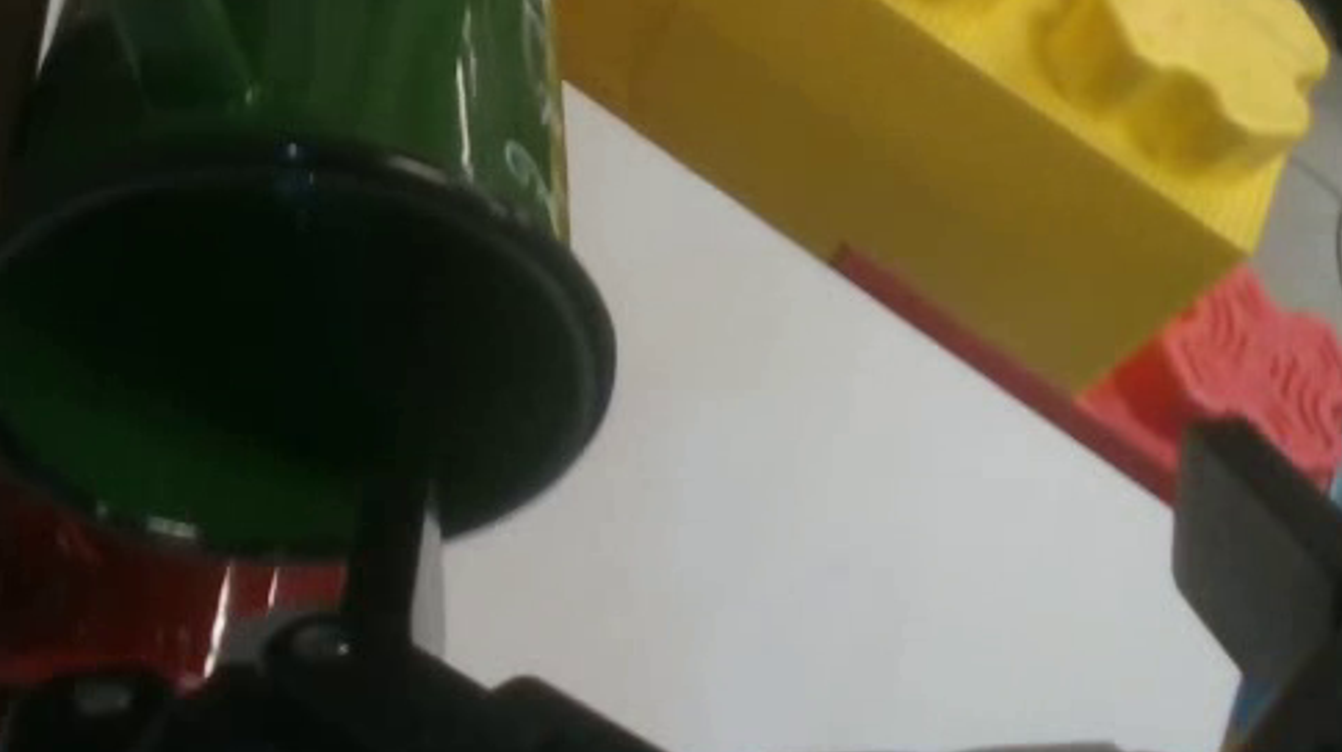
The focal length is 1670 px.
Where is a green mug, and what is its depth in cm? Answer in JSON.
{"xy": [278, 280], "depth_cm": 28.3}
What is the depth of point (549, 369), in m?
0.237
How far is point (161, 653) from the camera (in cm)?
29.0
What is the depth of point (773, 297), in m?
0.563
